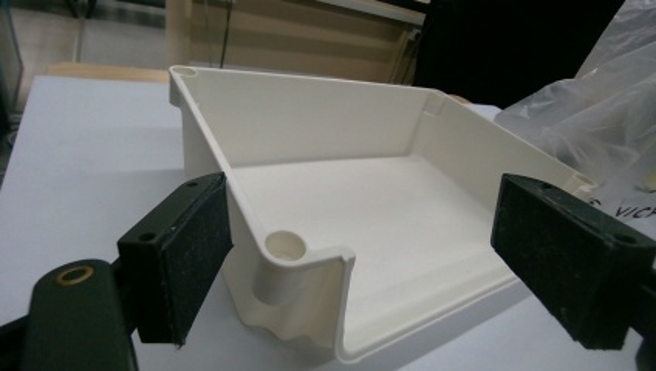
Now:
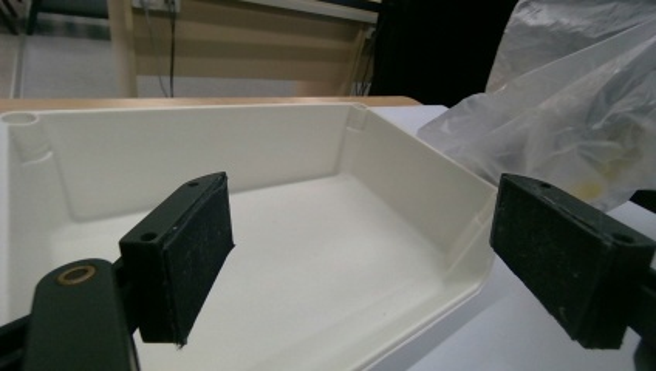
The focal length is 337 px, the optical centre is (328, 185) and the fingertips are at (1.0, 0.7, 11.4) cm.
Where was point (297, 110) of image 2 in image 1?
[379, 90]
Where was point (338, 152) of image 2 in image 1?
[412, 134]
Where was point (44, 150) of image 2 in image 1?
[195, 100]
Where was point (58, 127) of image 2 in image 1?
[203, 82]
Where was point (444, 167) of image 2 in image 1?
[522, 151]
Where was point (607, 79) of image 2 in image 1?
out of view
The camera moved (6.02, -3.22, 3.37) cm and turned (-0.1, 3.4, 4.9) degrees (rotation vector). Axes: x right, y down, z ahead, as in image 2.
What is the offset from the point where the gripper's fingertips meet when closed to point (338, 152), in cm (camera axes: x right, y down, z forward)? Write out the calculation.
Same point in image 1: (412, 134)
Lens distortion: small
With the camera's turn undone = (412, 134) rotated by (0.1, -3.4, -4.9) degrees = (386, 128)
Parallax in x = 386 − 338 = 48 px
Pixels from centre = 386 − 328 = 58 px
Depth = (focal length × move right − pixels from centre × move ahead) / parallax = (337 × 6.02 − 58 × 3.37) / 48 = (2028.74 − 195.46) / 48 = 1833.28 / 48 = 38.2 cm
Right of the camera = (x − centre x) × depth / focal length = (338 − 328) × 38.2 / 337 = 1.1 cm
Down from the camera = (y − centre y) × depth / focal length = (152 − 185) × 38.2 / 337 = -3.7 cm
Offset = (right, down, depth) − fingertips = (1.1, -3.7, 38.2) − (1.0, 0.7, 11.4) = (0.1, -4.4, 26.8) cm
Between the fingers? no
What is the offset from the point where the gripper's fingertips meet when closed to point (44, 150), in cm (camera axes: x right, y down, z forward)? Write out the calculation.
Same point in image 1: (195, 100)
Lens distortion: small
With the camera's turn undone = (195, 100) rotated by (0.1, -3.4, -4.9) degrees = (164, 110)
Parallax in x = 164 − 44 = 120 px
Pixels from centre = 164 − 328 = -164 px
Depth = (focal length × move right − pixels from centre × move ahead) / parallax = (337 × 6.02 − (-164) × 3.37) / 120 = (2028.74 − (-552.68)) / 120 = 2581.42 / 120 = 21.5 cm
Right of the camera ≈ -18.3 cm
Down from the camera ≈ -2.3 cm
Offset = (right, down, depth) − fingertips = (-18.3, -2.3, 21.5) − (1.0, 0.7, 11.4) = (-19.3, -3.0, 10.1) cm
Between the fingers? no
